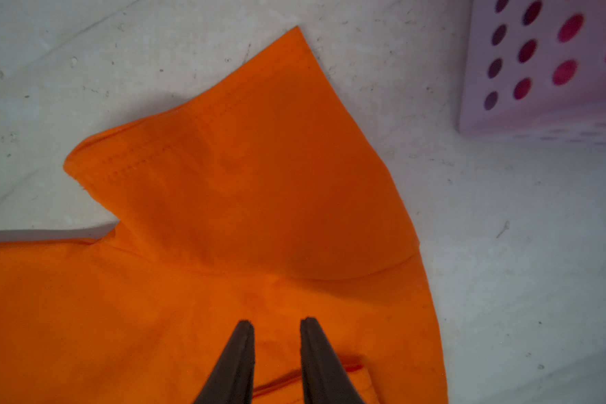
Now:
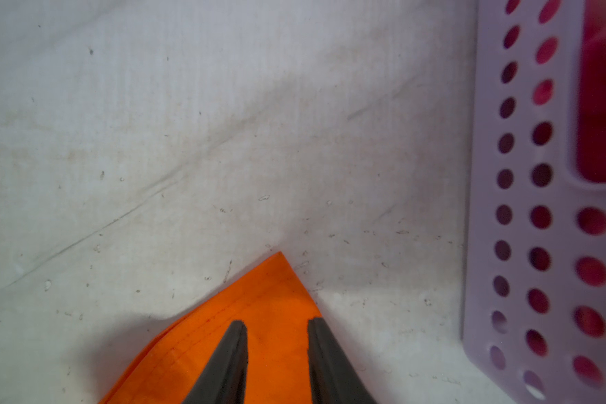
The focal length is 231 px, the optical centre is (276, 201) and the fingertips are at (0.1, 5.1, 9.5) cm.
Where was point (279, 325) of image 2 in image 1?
[295, 101]
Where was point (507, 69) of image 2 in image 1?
out of view
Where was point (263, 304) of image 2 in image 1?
[281, 81]
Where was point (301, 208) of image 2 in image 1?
out of view
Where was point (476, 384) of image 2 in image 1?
[467, 166]
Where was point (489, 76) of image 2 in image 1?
out of view
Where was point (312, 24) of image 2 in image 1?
out of view
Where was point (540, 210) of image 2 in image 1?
out of view
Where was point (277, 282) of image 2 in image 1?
[294, 63]
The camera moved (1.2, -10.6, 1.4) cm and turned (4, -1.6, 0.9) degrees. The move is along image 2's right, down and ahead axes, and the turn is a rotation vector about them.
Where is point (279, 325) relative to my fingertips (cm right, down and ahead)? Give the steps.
In image 1: (295, 101)
Lens distortion: small
Without the rotation = (295, 101) rotated by (-4, 1.6, -0.9) degrees = (299, 119)
Parallax in y = 119 - 325 = -206 px
Pixels from centre = 119 - 201 = -82 px
Depth = (focal length · move down - pixels from centre · move ahead) / parallax = (231 · (-10.6) - (-82) · 1.4) / (-206) = (-2448.6 - (-114.8)) / (-206) = -2333.8 / (-206) = 11.3 cm
Right of the camera ≈ 0.2 cm
Down from the camera ≈ 5.7 cm
Offset = (right, down, depth) - fingertips = (0.2, 5.7, 11.3) - (0.1, 5.1, 9.5) = (0.1, 0.6, 1.8) cm
Would the fingertips close on that exact spot? maybe
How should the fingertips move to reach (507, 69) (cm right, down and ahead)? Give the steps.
In image 1: out of view, so can't triangulate
Depth by eye ≈ 10.7 cm
Right of the camera ≈ 10.8 cm
Down from the camera ≈ -5.7 cm
Offset = (right, down, depth) - fingertips = (10.8, -5.7, 10.7) - (0.1, 5.1, 9.5) = (10.7, -10.8, 1.2) cm
Would the fingertips close on that exact spot? no
